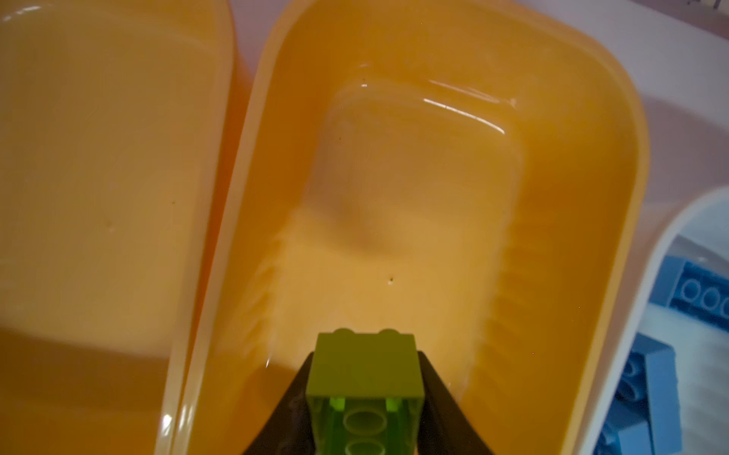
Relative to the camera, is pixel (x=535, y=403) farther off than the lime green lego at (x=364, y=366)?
yep
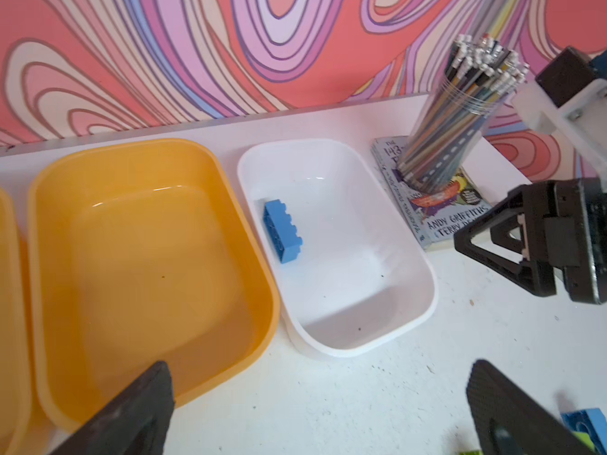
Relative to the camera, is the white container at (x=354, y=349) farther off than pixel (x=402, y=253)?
nope
